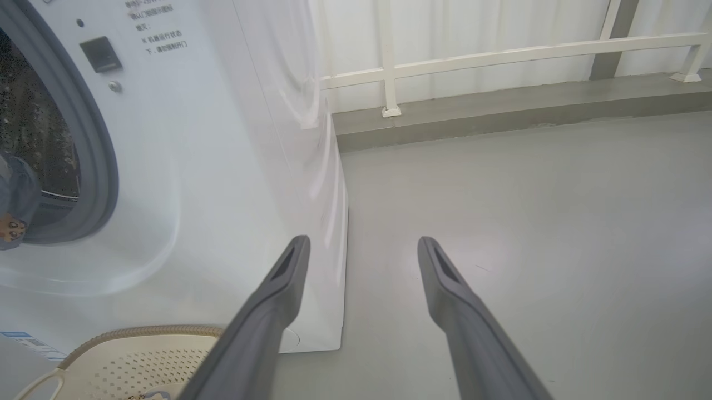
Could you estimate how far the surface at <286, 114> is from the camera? ~30 cm
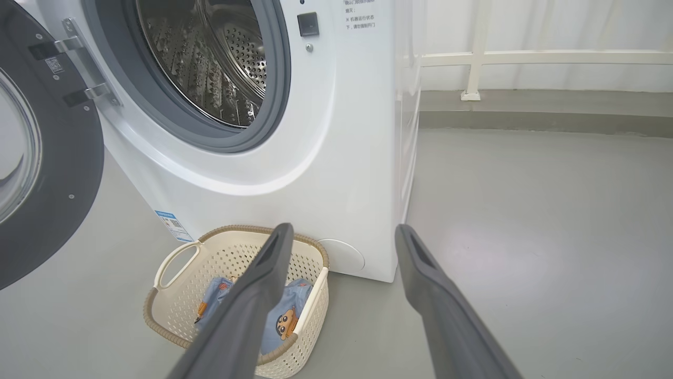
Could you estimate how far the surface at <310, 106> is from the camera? ~34 cm
